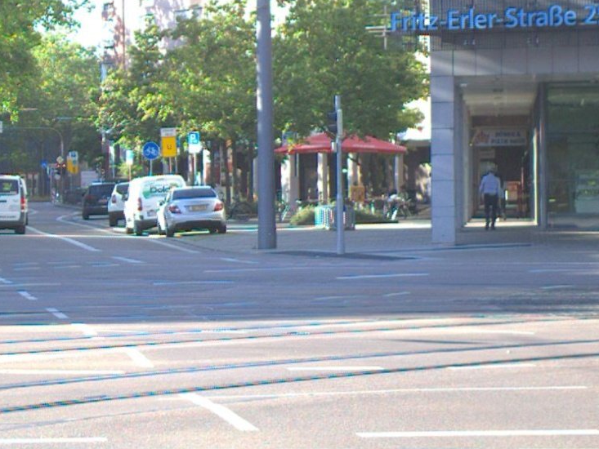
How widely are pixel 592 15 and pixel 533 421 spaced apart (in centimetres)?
4495

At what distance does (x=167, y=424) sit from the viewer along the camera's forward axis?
18.0 metres

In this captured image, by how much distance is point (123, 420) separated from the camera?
1847 cm

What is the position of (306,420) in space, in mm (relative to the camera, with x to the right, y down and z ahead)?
(41, 1265, 18254)

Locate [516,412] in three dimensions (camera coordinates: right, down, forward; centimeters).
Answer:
(144, 125, 1877)

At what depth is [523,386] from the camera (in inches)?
826

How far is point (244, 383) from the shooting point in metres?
21.7

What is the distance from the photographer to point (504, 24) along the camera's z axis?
63183 mm

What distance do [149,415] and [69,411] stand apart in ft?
3.30

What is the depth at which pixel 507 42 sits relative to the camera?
6452 centimetres

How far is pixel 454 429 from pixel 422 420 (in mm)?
723

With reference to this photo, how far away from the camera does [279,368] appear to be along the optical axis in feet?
76.7

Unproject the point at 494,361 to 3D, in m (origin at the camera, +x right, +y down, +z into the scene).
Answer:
(1.68, 1.17, 24.28)

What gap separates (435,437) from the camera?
1705 cm

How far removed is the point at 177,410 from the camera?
19.1 meters

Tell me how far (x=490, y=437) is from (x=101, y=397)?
4421mm

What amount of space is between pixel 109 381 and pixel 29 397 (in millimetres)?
1741
